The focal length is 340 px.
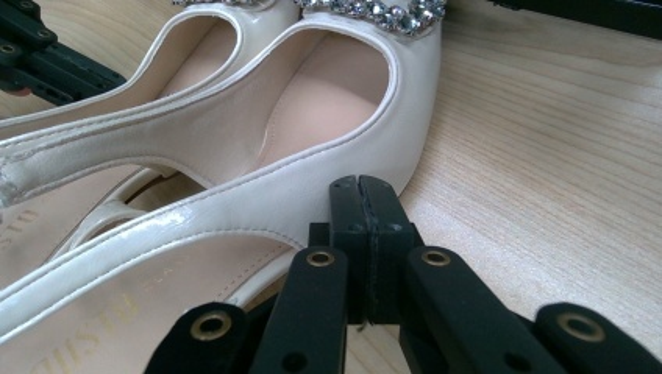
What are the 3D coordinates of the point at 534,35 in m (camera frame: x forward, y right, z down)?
(0.146, 0.090, -0.067)

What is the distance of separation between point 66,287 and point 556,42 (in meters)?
0.189

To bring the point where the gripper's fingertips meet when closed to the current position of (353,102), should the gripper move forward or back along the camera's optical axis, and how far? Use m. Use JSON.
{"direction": "forward", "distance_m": 0.049}

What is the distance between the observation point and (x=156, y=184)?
0.184 meters

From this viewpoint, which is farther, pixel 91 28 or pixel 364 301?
pixel 91 28

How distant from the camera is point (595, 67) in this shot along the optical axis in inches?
5.22

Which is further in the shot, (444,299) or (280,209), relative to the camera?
(280,209)

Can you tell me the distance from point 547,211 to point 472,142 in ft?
0.123

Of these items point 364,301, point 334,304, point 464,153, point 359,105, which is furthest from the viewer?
point 359,105

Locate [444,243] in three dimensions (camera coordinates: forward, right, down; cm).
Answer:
(12.6, 4.3, 2.1)

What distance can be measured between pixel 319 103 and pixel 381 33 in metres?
0.050

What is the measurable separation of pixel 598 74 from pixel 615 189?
0.049 m

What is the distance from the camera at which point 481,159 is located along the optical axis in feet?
0.438

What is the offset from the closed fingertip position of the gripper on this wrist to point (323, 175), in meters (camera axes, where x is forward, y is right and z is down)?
(0.001, -0.011, -0.012)

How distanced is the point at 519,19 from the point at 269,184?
13.8 centimetres

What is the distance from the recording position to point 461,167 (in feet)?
0.443

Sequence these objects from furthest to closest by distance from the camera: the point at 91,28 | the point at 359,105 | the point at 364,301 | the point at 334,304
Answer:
the point at 91,28, the point at 359,105, the point at 364,301, the point at 334,304

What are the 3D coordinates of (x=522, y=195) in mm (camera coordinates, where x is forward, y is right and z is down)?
(124, 71, 3)

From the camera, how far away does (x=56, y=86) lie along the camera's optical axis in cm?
17.6

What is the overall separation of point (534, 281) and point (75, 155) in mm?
147

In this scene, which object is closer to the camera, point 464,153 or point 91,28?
point 464,153

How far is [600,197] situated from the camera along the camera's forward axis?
0.379ft

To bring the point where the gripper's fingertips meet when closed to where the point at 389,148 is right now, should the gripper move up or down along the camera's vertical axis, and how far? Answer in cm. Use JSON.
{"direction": "up", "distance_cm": 2.3}

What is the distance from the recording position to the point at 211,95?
138 millimetres

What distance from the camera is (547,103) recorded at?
0.133 m

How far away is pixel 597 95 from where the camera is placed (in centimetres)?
12.9

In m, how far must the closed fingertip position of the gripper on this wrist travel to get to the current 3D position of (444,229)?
0.039
